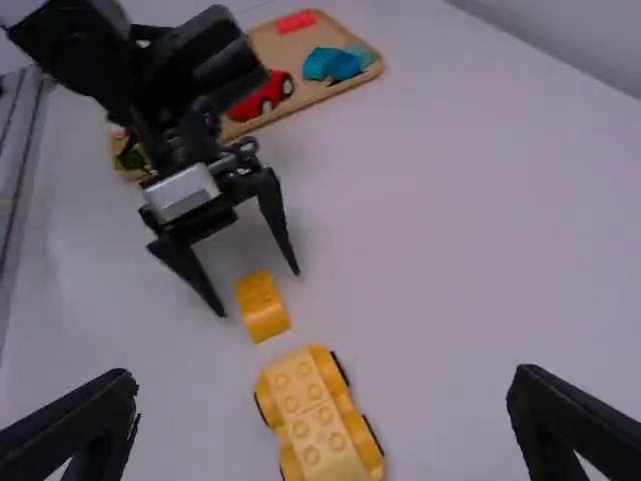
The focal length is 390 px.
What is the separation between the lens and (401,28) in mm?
591

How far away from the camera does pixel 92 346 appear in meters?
0.339

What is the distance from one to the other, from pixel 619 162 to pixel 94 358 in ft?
1.625

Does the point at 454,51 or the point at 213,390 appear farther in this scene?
the point at 454,51

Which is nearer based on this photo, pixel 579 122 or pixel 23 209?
pixel 579 122

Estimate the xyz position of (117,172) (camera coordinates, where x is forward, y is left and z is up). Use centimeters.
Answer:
(49.5, 25.9, 9.2)

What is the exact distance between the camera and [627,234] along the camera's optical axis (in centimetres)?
30.7

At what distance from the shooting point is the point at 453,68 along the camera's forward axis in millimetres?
498

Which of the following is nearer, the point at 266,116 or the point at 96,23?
the point at 96,23

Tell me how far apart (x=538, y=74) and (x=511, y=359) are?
0.360 meters

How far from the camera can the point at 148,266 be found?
0.385m

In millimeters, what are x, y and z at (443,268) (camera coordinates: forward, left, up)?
(321, -99, -19)

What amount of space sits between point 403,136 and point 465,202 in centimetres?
11.7

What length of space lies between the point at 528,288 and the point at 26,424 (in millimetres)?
309

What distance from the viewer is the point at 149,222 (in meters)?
0.297

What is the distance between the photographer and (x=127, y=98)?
0.285m

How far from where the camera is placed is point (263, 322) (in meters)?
0.304

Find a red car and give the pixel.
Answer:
(262,97)
